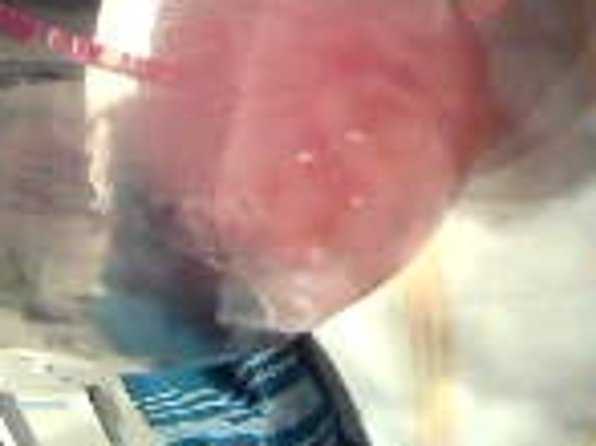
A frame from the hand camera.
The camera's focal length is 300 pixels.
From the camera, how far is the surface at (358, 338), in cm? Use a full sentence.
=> The surface at (358, 338) sits 12.6 centimeters from the camera.
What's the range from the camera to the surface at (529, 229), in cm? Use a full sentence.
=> The surface at (529, 229) has a depth from the camera of 7.0 centimeters.
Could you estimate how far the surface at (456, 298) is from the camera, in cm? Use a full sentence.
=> Seen from the camera, the surface at (456, 298) lies at a depth of 9.1 centimeters.
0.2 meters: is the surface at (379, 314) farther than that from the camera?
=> Nope.
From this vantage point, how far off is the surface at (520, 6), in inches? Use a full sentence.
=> Relative to the camera, the surface at (520, 6) sits at a depth of 2.0 inches.
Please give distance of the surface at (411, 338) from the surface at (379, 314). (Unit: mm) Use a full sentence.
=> The real-world distance between the surface at (411, 338) and the surface at (379, 314) is approximately 14 millimeters.
